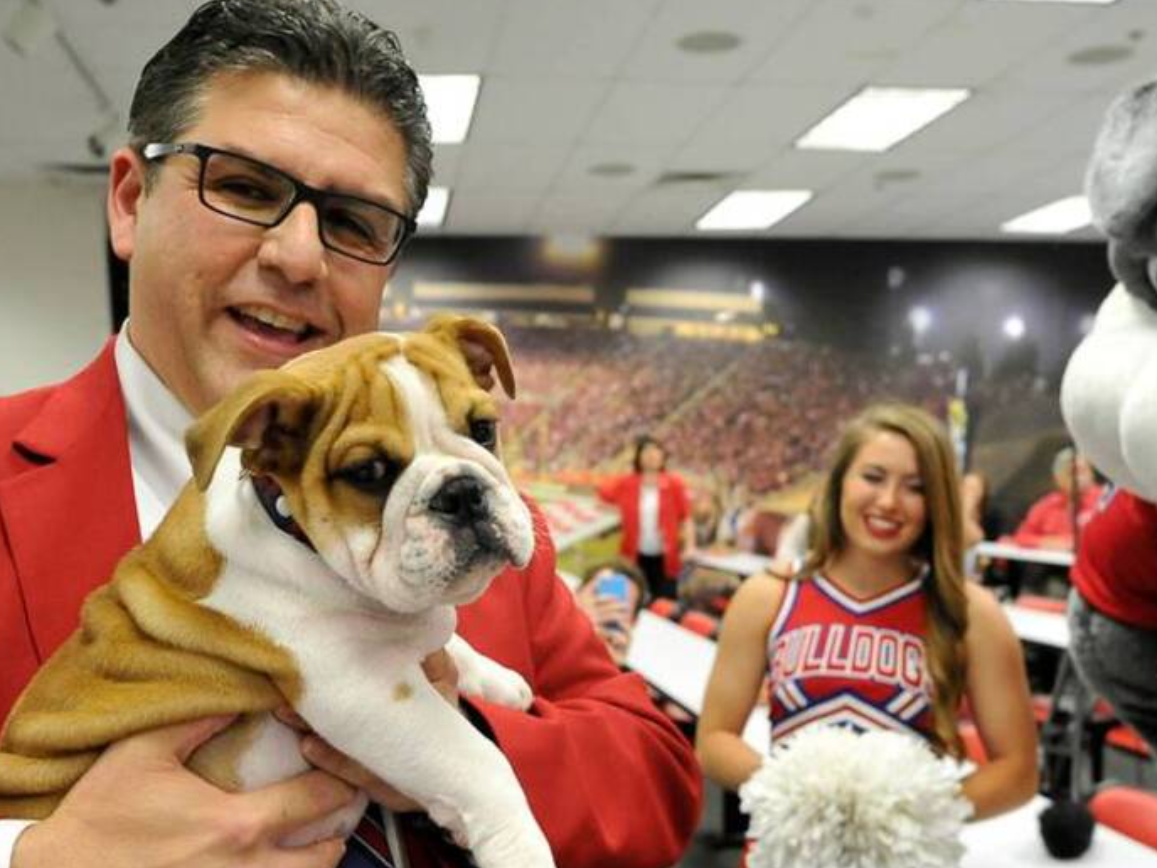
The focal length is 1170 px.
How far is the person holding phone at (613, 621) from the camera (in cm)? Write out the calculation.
Edge pixels: (581, 583), (628, 665)
Actual size across the line of sight ≈ 31.3 cm
Apparent size = √((628 − 581)² + (665 − 583)²) = 95 px
Depth = focal length × actual size / apparent size = 1170 × 31.3 / 95 = 385.5 cm
